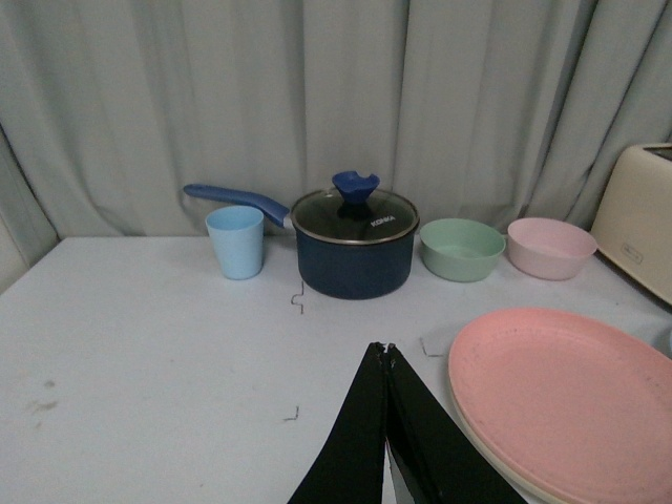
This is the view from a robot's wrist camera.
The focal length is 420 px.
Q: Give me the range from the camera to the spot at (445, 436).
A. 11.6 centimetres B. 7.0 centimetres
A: B.
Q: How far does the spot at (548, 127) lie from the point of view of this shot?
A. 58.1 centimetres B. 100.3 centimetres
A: A.
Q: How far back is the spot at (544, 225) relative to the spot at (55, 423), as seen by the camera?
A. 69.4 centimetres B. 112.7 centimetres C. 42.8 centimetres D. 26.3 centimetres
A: D.
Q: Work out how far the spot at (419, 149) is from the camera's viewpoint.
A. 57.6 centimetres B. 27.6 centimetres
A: A.
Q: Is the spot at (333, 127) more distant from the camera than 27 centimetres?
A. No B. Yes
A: B.
